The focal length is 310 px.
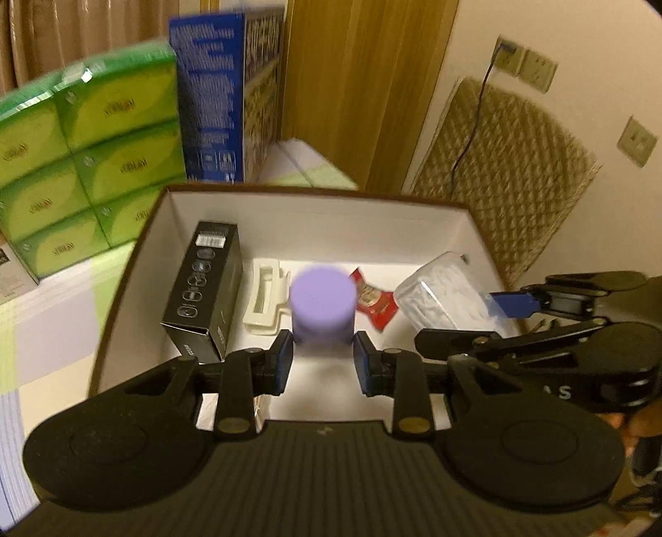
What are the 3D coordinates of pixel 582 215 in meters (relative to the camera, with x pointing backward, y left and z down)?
(-0.546, -0.629, -0.115)

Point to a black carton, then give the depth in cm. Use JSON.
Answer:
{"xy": [203, 289], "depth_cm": 25.0}

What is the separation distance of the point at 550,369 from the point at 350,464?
0.089m

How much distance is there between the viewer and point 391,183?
96.4cm

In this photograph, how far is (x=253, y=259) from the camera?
37.4 centimetres

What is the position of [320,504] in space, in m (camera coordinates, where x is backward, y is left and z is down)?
(-0.040, 0.001, 0.041)

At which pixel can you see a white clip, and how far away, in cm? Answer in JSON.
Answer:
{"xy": [265, 297], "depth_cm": 32.4}

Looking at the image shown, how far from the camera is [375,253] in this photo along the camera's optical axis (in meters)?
0.379

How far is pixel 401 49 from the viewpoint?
22.75 inches

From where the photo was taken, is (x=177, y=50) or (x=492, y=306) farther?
(x=177, y=50)

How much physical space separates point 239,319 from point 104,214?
220mm

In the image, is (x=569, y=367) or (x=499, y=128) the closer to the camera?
(x=569, y=367)

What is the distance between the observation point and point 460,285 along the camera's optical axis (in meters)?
0.182

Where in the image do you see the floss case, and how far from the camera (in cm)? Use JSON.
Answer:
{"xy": [442, 293], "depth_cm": 17.3}

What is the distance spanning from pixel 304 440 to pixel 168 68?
0.332 metres

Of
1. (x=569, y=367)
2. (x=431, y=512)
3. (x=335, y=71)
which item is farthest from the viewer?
(x=335, y=71)

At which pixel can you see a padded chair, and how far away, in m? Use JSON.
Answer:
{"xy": [509, 174], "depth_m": 0.632}

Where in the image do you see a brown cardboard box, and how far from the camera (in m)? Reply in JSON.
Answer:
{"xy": [315, 194], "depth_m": 0.305}

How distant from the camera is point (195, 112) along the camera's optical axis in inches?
12.45

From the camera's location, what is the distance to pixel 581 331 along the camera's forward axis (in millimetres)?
100

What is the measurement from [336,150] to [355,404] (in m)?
0.584

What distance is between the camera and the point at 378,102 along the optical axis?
2.187ft

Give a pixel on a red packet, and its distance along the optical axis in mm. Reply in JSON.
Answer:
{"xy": [375, 301], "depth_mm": 332}
